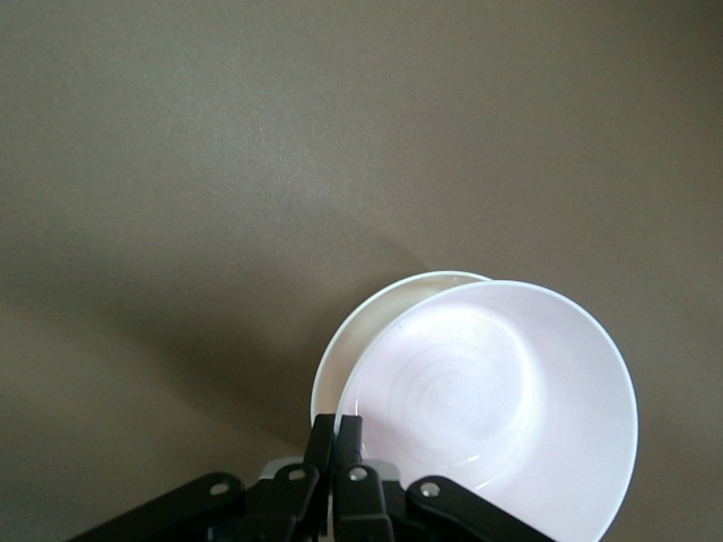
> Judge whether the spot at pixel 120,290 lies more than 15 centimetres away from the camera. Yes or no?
yes
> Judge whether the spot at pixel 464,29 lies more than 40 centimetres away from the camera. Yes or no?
no
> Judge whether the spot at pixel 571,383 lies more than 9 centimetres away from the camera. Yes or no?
yes
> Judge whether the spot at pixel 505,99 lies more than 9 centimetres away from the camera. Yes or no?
yes
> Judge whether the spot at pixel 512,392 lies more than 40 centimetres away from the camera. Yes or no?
no
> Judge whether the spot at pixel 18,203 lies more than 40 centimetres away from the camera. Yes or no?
no
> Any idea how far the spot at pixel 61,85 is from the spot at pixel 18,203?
Close to 5.5 centimetres.
